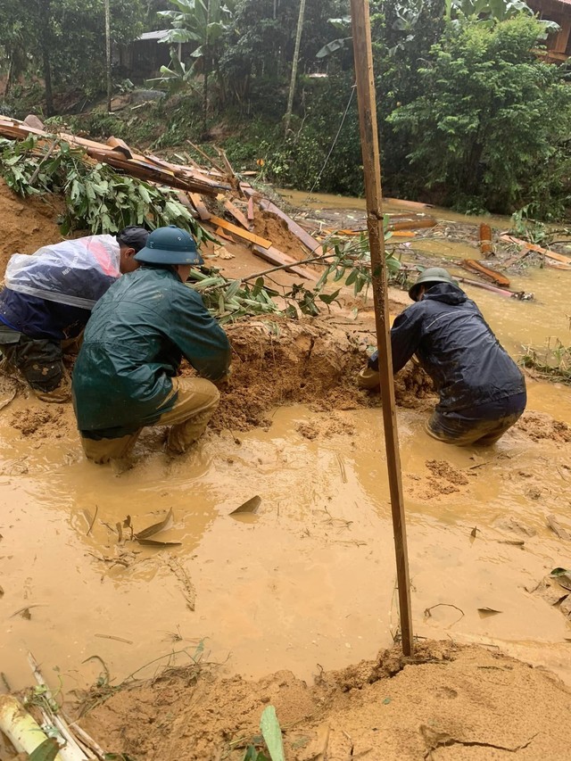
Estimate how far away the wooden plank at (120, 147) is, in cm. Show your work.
Opposite edges: (107, 140), (132, 155)
Physical size ~ 37.7 cm
Apparent size = sqrt((132 - 107)**2 + (155 - 140)**2) = 29 px
Focal length ~ 540 px
Distance = focal length * physical size / apparent size = 540 * 37.7 / 29 = 702.0 cm
